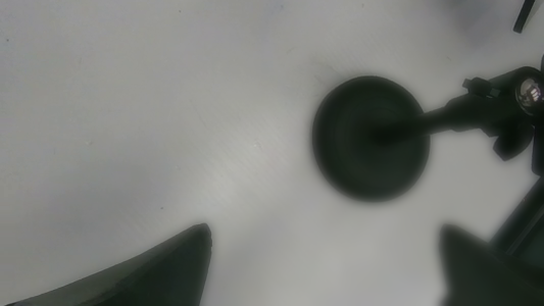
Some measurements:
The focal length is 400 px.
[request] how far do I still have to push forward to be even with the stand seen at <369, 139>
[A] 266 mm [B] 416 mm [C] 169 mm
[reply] [C]
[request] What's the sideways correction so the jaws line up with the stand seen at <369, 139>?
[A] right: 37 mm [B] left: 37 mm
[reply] [A]
